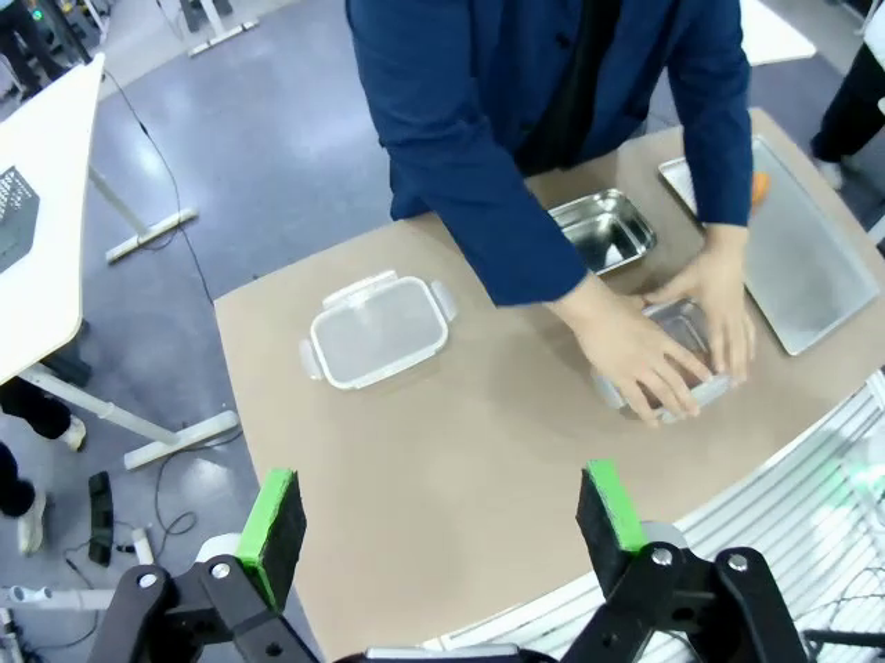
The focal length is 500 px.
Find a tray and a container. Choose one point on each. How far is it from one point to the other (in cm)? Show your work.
Tray: at (603, 224), depth ≈ 77.4 cm
Container: at (681, 318), depth ≈ 69.7 cm
Difference across the image ≈ 18.3 cm
Depth difference = 77.4 − 69.7 = 7.7 cm
Total distance = √(difference across the image² + depth difference²) = √(18.3² + 7.7²) = 19.9 cm
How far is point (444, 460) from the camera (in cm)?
64.7
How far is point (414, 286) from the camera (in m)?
0.74
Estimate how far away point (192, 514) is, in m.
1.49
